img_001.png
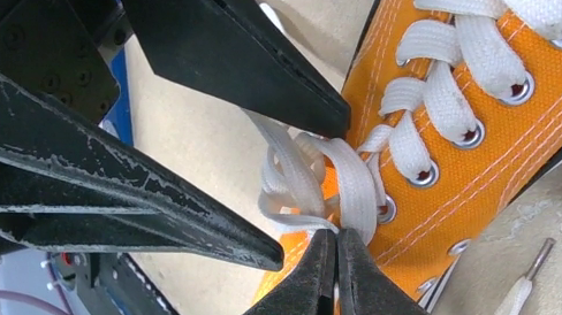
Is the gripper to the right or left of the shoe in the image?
left
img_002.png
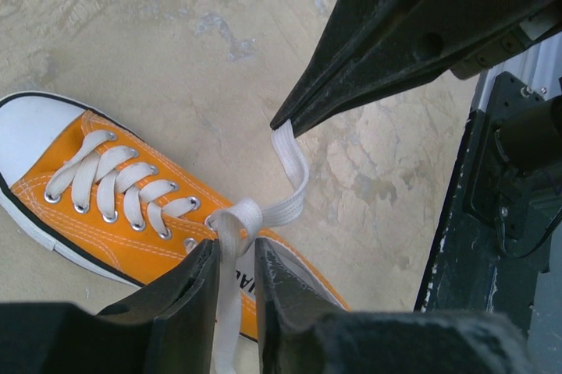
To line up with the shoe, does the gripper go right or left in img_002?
left
